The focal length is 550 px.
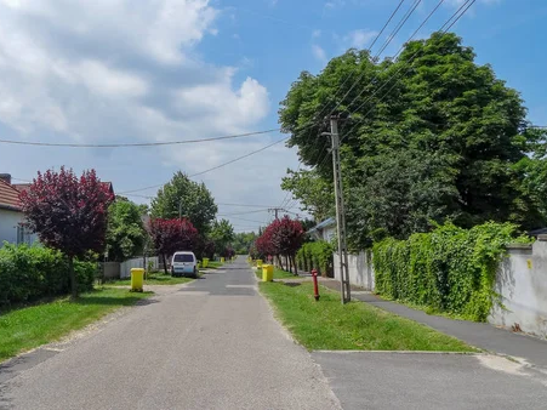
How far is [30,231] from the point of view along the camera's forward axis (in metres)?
18.2

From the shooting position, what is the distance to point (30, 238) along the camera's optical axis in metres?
24.2

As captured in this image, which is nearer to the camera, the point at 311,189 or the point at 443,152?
the point at 443,152

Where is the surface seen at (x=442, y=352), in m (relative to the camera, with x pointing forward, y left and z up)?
(9.86, -2.97, -2.60)

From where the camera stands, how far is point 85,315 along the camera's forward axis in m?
14.2

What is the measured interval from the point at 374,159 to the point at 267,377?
19.6m

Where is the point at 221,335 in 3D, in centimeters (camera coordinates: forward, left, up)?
(1152, 111, -276)

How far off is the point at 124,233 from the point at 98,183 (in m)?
16.9

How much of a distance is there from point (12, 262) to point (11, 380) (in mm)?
9665

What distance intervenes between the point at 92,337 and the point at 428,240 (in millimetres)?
9896

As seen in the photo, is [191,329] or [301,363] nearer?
[301,363]

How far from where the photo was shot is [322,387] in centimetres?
713

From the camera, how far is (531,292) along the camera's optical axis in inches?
448

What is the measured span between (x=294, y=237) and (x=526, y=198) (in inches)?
699

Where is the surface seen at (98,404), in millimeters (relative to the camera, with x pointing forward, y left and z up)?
(6074, 1978, -2262)

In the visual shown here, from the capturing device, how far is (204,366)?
8.22 meters

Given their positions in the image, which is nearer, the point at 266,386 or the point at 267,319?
the point at 266,386

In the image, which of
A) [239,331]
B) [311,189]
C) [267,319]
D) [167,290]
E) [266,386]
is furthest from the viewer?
[311,189]

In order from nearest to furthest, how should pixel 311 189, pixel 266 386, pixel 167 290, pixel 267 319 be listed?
pixel 266 386
pixel 267 319
pixel 167 290
pixel 311 189

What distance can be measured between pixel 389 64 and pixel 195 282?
17140 mm

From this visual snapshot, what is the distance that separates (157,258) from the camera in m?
54.1

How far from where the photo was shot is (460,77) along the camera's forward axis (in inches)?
1145

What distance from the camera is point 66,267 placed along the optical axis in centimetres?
2118
